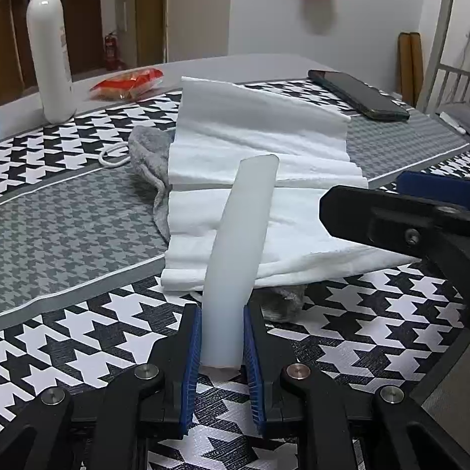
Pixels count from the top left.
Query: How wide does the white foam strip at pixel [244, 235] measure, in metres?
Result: 0.021 m
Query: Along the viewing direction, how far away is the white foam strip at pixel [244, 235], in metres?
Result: It's 0.134 m away.
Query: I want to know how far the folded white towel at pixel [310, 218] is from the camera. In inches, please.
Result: 6.1 in from the camera.
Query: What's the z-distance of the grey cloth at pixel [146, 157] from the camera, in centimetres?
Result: About 17.9 cm from the camera.
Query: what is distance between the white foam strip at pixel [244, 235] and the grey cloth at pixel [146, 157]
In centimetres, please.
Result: My estimate is 8.5 cm.
